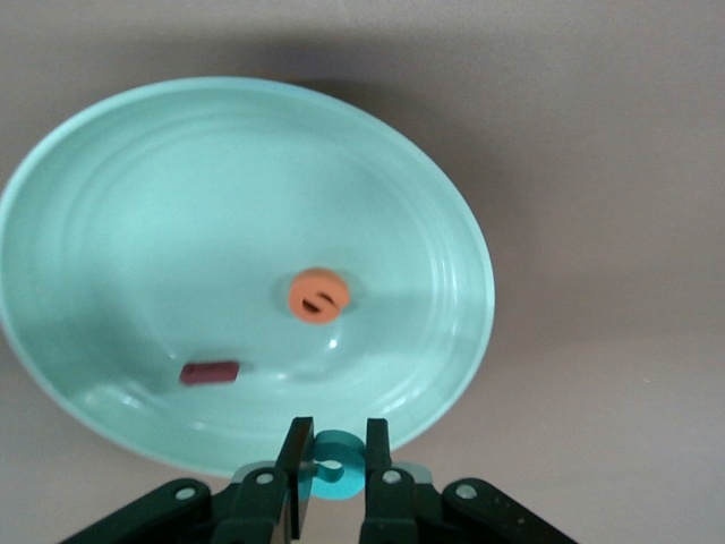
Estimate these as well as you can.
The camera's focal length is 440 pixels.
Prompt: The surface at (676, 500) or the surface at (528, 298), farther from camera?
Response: surface at (676, 500)

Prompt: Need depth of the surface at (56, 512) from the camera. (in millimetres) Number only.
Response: 280

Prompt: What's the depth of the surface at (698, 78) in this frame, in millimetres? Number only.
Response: 168

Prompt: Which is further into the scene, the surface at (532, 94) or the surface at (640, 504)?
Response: surface at (640, 504)

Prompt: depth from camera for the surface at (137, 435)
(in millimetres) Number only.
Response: 213

